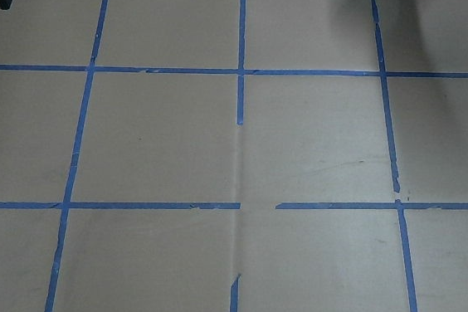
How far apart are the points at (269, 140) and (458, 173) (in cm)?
29.8
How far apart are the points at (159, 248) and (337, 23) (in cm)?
49.5
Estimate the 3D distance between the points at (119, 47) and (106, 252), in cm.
35.8
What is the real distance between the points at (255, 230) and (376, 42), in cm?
40.0
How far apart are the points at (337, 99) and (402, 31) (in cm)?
19.5
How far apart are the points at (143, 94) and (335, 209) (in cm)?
36.1
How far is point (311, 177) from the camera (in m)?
0.876
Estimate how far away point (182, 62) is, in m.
0.971
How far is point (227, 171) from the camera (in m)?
0.874
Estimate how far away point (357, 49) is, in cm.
100.1
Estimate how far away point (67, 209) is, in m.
0.836
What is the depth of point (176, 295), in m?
0.785
